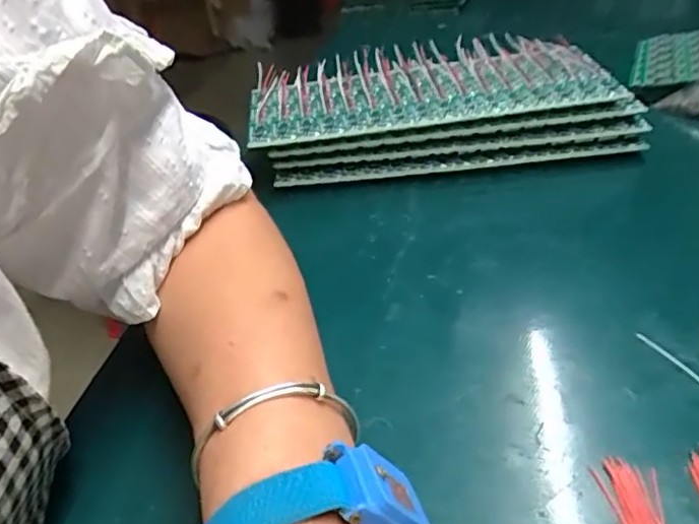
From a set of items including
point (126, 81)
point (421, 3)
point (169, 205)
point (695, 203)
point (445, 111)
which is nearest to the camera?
point (126, 81)

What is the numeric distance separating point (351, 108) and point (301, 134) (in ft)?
0.185

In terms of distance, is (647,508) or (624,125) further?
(624,125)

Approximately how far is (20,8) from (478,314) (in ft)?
0.894

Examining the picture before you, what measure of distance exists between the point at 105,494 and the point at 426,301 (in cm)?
20.7

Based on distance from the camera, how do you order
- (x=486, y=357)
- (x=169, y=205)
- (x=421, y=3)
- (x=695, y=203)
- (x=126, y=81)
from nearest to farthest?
(x=126, y=81), (x=169, y=205), (x=486, y=357), (x=695, y=203), (x=421, y=3)

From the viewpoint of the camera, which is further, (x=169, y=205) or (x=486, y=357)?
(x=486, y=357)

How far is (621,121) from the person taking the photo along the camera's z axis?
1.629ft

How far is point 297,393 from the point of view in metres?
0.213

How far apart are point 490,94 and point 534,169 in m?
0.076

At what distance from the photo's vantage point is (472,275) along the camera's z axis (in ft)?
1.268

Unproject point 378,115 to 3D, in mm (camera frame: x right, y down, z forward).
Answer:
(24, -124, 485)

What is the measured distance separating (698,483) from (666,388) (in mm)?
56

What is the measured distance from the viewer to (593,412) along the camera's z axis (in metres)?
0.280

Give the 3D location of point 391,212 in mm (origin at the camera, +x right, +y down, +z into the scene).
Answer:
(34, -39, 460)

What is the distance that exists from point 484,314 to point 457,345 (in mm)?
33

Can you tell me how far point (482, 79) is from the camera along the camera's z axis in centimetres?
53.5

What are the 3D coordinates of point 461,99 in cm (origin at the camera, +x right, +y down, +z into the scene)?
(10.0, -14.5, 51.3)

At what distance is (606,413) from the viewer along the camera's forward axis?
278 millimetres

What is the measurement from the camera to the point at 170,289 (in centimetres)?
26.9

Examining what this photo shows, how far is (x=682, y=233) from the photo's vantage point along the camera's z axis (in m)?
0.547

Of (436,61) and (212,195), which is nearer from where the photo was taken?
(212,195)

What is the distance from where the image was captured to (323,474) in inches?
7.15
